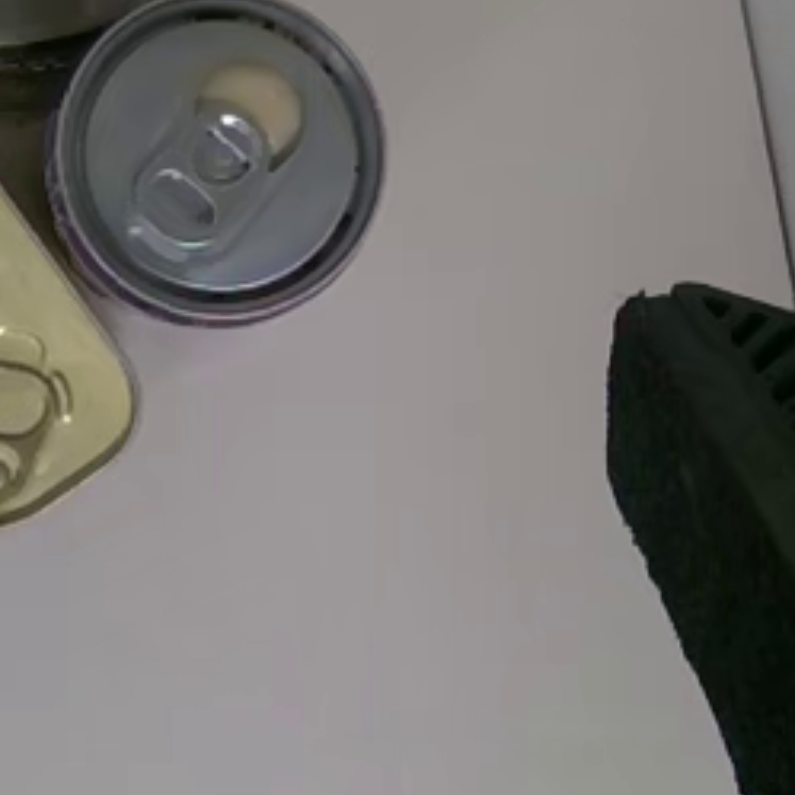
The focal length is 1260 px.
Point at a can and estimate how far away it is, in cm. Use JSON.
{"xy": [218, 132], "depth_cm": 20.6}
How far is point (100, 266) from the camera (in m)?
0.20
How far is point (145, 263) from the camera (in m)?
0.20
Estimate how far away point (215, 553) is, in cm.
35.2
